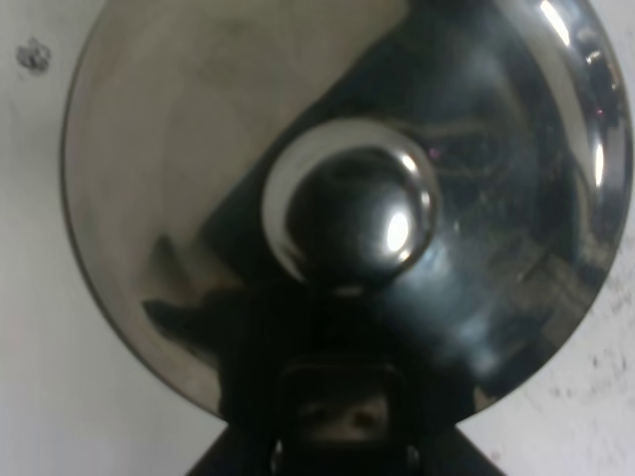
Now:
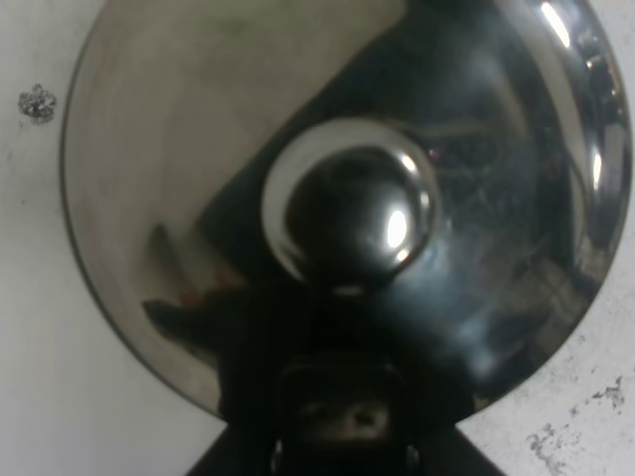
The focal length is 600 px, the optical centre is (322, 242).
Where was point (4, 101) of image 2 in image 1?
[3, 54]
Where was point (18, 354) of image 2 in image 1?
[23, 287]
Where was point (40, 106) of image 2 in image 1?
[36, 57]
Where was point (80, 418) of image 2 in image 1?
[82, 344]
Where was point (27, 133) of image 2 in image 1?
[25, 83]
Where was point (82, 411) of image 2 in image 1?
[84, 336]
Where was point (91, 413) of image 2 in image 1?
[92, 338]
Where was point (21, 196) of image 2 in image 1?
[21, 142]
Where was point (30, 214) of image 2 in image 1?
[30, 158]
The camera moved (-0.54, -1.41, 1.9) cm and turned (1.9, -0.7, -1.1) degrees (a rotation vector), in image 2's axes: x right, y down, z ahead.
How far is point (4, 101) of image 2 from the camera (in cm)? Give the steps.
Match in image 1: (3, 54)
Lens distortion: small
Corrected for the turn = (3, 54) rotated by (-1.9, 0.7, 1.1) degrees = (19, 71)
Parallax in y = 71 - 101 = -30 px
Pixels from centre = 71 - 242 = -171 px
Depth = (focal length * move down - pixels from centre * move ahead) / parallax = (600 * (-1.41) - (-171) * 1.9) / (-30) = (-846 - (-324.9)) / (-30) = -521.1 / (-30) = 17.4 cm
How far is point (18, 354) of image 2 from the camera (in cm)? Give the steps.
Match in image 1: (23, 287)
Lens distortion: small
Corrected for the turn = (23, 287) rotated by (-1.9, 0.7, 1.1) degrees = (30, 301)
Parallax in y = 301 - 354 = -53 px
Pixels from centre = 301 - 242 = 59 px
Depth = (focal length * move down - pixels from centre * move ahead) / parallax = (600 * (-1.41) - 59 * 1.9) / (-53) = (-846 - 112.1) / (-53) = -958.1 / (-53) = 18.1 cm
